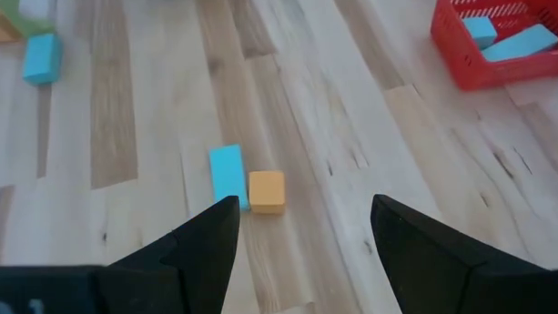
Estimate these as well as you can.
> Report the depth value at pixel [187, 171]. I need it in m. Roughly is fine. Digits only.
0.28
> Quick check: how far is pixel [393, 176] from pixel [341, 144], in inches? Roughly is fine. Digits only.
2
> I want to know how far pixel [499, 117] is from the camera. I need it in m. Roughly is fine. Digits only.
0.30
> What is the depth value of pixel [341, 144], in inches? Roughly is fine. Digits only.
11
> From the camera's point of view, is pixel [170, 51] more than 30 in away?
no
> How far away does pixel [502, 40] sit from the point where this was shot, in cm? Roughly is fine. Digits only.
34
